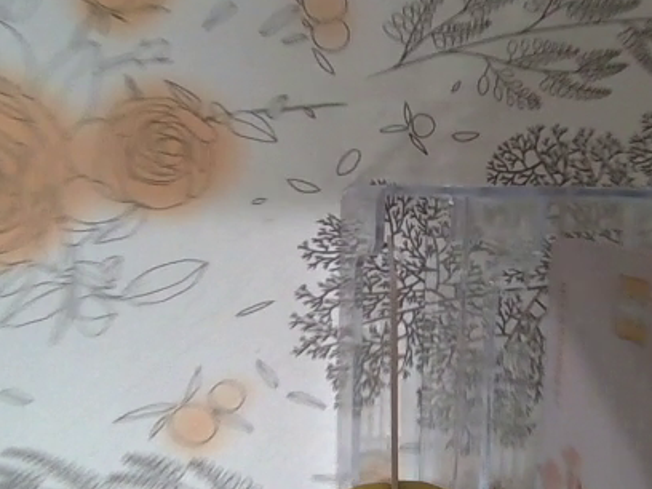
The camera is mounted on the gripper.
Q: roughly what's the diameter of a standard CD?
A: A standard CD is 12 cm across.
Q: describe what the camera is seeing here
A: A clear plastic container with a pale card-like item in or under it sits at the lower right of a white surface printed with orange flowers, leaves and dark branching plants.
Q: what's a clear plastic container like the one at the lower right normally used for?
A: It's normally used to hold small items while keeping them visible.
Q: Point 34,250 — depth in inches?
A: About 6.1 inches.
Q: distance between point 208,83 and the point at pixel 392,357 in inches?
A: Approximately 3.1 inches.
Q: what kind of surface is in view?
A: It's a white surface with a printed floral pattern in orange and grey.
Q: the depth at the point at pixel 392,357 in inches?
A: Roughly 6.1 inches from the viewpoint.
